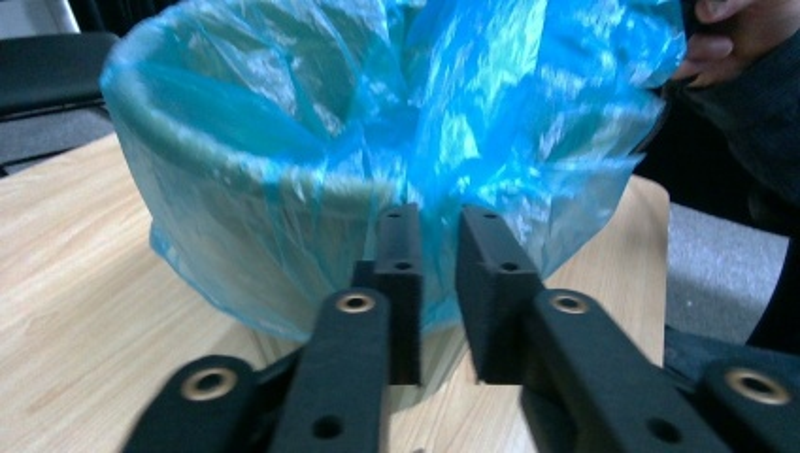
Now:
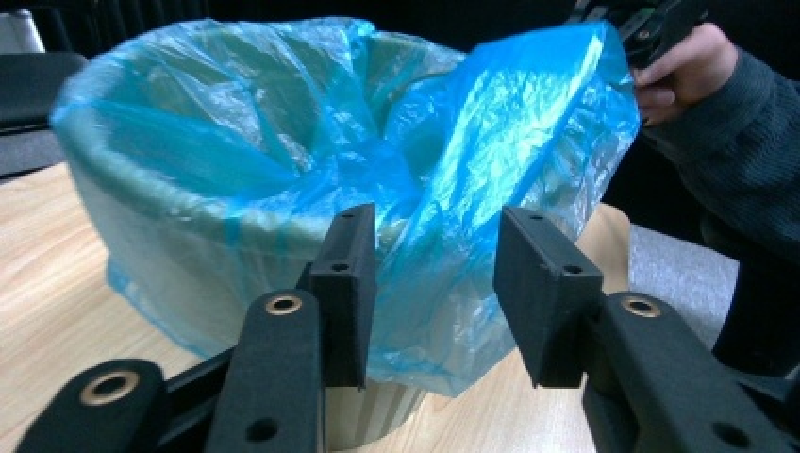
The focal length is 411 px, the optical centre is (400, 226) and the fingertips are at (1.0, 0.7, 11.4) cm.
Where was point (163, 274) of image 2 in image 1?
[203, 236]
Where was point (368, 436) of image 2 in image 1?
[402, 403]
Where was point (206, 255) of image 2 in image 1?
[246, 215]
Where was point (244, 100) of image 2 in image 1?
[280, 69]
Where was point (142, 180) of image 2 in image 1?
[186, 140]
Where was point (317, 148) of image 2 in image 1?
[352, 119]
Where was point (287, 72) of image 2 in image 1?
[323, 41]
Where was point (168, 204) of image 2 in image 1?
[210, 164]
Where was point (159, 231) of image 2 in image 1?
[202, 190]
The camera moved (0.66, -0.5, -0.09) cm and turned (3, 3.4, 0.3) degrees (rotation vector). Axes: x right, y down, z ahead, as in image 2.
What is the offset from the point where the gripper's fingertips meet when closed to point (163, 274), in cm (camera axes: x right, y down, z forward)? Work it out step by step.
In image 1: (203, 236)
Lens distortion: small, but the parallax is too slight for a reliable depth
Estimated depth ≈ 14.3 cm
Right of the camera = (x − centre x) × depth ÷ focal length = (163 − 400) × 14.3 ÷ 411 = -8.2 cm
Down from the camera = (y − centre y) × depth ÷ focal length = (274 − 226) × 14.3 ÷ 411 = 1.7 cm
From the fingertips = (right, down, depth) − fingertips = (-8.2, 1.7, 14.3) − (1.0, 0.7, 11.4) = (-9.2, 1.0, 2.9) cm
Would closing now pinch that exact spot? no
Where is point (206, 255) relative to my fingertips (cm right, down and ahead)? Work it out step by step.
In image 1: (246, 215)
Lens distortion: small
Without the rotation = (246, 215) rotated by (-3, -3.4, -0.3) degrees = (218, 237)
Shift in y = 237 − 255 = -18 px
Pixels from centre = 237 − 226 = 11 px
Depth = (focal length × move down − pixels from centre × move ahead) ÷ shift = (411 × (-0.5) − 11 × (-0.09)) ÷ (-18) = (-205.5 − (-0.99)) ÷ (-18) = -204.51 ÷ (-18) = 11.4 cm
Right of the camera = (x − centre x) × depth ÷ focal length = (206 − 400) × 11.4 ÷ 411 = -5.4 cm
Down from the camera = (y − centre y) × depth ÷ focal length = (255 − 226) × 11.4 ÷ 411 = 0.8 cm
From the fingertips = (right, down, depth) − fingertips = (-5.4, 0.8, 11.4) − (1.0, 0.7, 11.4) = (-6.4, 0.1, 0.0) cm
Would closing now pinch that exact spot? no
